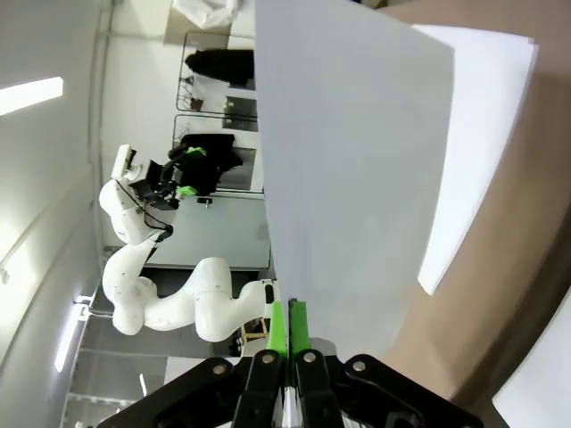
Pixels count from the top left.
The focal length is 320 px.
Estimate how far from the lens the spot at (x=97, y=294) is. (in m)
=> 4.01
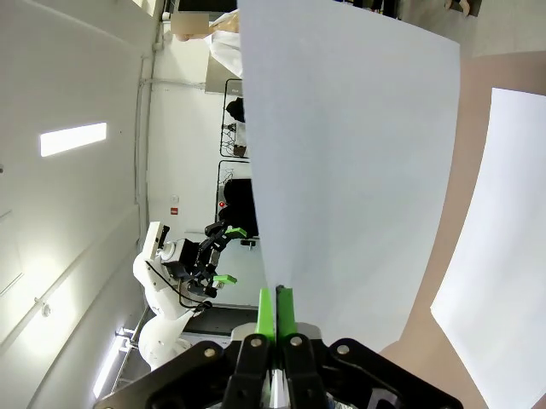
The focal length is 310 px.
Estimate how far from the lens the spot at (x=14, y=293) is. (in m)
=> 1.56
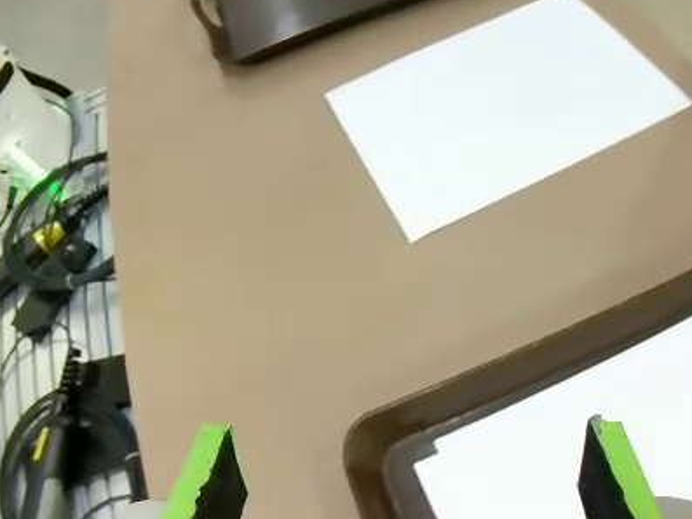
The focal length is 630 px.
Estimate how far from the lens the spot at (x=86, y=13) is. (in m)
=> 2.70
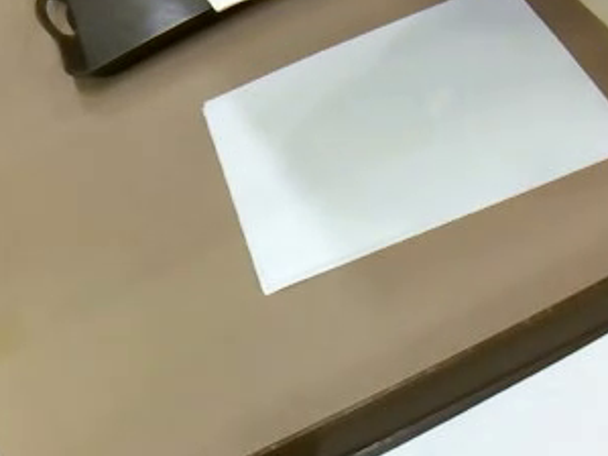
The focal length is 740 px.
Estimate how far from the lens the spot at (x=491, y=261) is. (in m)
=> 0.49
